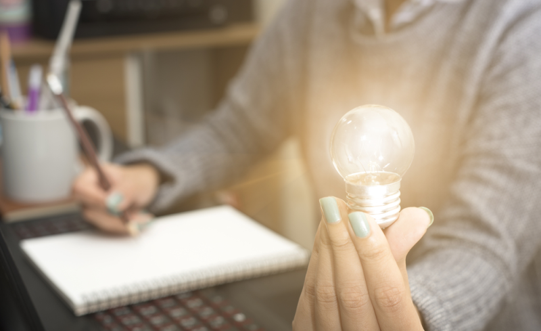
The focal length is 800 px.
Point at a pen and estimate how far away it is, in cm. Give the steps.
Location: (82, 135)
Edges: (49, 73), (126, 222)
Size in pixels = sqrt((126 - 49)^2 + (222 - 73)^2) = 168 px
Physical size ≈ 14.1 cm
Depth = focal length * physical size / size in pixels = 800 * 14.1 / 168 = 67.1 cm
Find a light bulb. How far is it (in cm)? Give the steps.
Location: (372, 159)
Edges: (367, 105), (381, 227)
Size in pixels = sqrt((381 - 367)^2 + (227 - 105)^2) = 123 px
Physical size ≈ 6.3 cm
Depth = focal length * physical size / size in pixels = 800 * 6.3 / 123 = 41.0 cm
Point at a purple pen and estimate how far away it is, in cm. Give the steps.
Location: (34, 87)
Edges: (31, 112), (36, 64)
Size in pixels = sqrt((36 - 31)^2 + (112 - 64)^2) = 48 px
Physical size ≈ 4.5 cm
Depth = focal length * physical size / size in pixels = 800 * 4.5 / 48 = 75.0 cm
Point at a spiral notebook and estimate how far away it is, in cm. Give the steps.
Location: (161, 258)
Edges: (39, 271), (303, 248)
Size in pixels = sqrt((303 - 39)^2 + (271 - 248)^2) = 265 px
Physical size ≈ 20.2 cm
Depth = focal length * physical size / size in pixels = 800 * 20.2 / 265 = 61.0 cm
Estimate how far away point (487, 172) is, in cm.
62.0
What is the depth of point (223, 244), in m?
0.637
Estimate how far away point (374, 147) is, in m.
0.413
